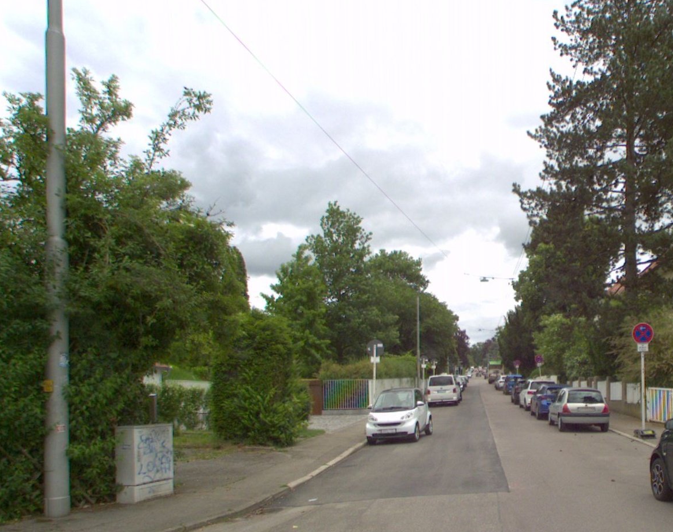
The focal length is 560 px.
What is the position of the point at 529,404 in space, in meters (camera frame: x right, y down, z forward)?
(9.65, 6.64, 26.49)

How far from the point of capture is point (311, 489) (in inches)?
363

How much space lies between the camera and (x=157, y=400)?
10232 millimetres

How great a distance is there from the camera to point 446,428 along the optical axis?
18490 mm

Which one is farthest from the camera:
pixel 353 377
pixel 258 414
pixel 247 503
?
pixel 353 377

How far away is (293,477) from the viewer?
10.3 metres

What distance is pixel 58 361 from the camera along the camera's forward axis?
8.30 metres

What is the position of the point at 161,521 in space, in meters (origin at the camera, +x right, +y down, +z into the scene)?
(-2.14, 3.15, 7.36)

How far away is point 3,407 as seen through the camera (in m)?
7.71

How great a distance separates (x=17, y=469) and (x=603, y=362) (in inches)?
878

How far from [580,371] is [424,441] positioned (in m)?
21.8

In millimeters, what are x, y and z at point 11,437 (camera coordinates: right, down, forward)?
(-3782, 2125, 7818)

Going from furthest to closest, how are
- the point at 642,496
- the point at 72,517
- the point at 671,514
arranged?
the point at 72,517 > the point at 642,496 > the point at 671,514

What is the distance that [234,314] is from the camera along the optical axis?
35.5 feet

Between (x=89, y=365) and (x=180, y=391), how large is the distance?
815 centimetres

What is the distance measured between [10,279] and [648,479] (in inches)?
358

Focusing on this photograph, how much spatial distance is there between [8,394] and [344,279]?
35780 mm

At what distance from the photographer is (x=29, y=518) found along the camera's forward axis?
7518 millimetres

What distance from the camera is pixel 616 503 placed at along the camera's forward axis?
619 centimetres

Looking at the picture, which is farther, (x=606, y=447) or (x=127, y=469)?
(x=606, y=447)

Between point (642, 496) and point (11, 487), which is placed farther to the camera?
point (11, 487)

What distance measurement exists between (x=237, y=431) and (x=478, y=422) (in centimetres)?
924

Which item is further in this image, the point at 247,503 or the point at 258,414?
the point at 258,414
